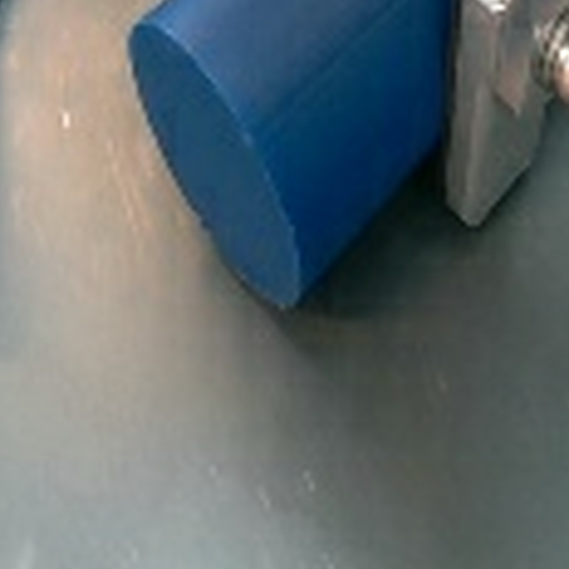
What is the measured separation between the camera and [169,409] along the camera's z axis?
0.429ft

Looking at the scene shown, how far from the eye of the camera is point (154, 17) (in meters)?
0.111

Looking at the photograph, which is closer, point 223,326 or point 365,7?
point 365,7

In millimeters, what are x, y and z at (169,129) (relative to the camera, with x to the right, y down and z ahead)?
(-18, -19, 126)

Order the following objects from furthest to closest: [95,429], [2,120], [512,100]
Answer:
[2,120], [95,429], [512,100]

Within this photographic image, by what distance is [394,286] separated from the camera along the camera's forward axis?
135mm

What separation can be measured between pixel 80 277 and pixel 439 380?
0.066 metres

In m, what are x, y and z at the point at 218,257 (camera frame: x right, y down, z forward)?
(-0.012, -0.004, 0.141)

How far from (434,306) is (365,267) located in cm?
1.4

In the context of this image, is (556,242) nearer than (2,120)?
Yes

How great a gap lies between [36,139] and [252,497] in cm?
7.3

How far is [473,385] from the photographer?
0.414 feet

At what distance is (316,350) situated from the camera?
0.132m

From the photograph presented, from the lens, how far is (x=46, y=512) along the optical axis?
4.97 inches

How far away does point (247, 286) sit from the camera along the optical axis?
13.8 centimetres

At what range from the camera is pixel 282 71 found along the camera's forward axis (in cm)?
10.5

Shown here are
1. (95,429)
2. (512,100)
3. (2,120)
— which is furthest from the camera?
(2,120)

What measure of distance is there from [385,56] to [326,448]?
48 millimetres

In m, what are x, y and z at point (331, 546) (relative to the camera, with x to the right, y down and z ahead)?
(0.007, 0.030, 0.119)

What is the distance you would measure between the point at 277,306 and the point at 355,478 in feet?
0.090

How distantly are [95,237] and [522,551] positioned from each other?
86 millimetres

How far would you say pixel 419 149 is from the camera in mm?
124

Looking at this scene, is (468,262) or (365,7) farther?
(468,262)
